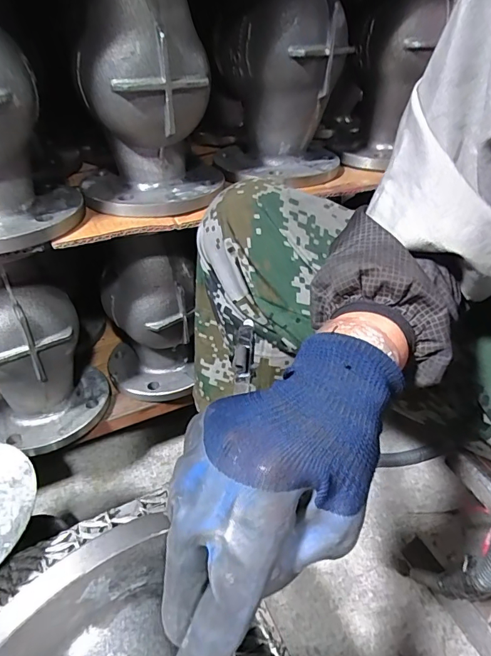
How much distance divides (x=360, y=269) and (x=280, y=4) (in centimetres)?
34.1

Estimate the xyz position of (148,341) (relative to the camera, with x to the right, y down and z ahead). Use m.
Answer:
(-0.132, 0.017, 0.570)

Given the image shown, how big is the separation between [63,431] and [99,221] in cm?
27.9

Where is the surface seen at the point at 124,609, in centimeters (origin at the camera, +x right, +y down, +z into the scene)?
(-6.9, 16.0, 24.7)

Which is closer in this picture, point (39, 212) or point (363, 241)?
point (363, 241)

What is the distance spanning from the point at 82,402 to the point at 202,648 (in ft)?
1.524

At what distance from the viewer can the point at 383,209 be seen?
0.932 ft

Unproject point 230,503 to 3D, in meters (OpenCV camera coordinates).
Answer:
(-0.006, 0.075, 0.183)

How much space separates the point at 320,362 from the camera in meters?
0.238

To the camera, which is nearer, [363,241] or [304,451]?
[304,451]

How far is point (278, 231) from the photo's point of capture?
37.6 centimetres

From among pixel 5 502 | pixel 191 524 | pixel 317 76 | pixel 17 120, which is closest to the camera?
pixel 191 524

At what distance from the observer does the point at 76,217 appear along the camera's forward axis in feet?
1.383

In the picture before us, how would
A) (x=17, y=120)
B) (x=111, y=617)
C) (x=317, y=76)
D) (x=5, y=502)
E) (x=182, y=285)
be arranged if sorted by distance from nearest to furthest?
(x=111, y=617)
(x=17, y=120)
(x=5, y=502)
(x=317, y=76)
(x=182, y=285)

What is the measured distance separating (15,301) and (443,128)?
1.424 feet

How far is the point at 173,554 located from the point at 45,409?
0.431 meters

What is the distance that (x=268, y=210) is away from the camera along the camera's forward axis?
1.251ft

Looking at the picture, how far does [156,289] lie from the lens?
20.97 inches

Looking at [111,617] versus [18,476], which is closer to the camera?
[111,617]

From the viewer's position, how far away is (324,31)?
0.434m

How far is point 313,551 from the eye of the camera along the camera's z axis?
0.634 feet

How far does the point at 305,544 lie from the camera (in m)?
0.194

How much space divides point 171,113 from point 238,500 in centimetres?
36.9
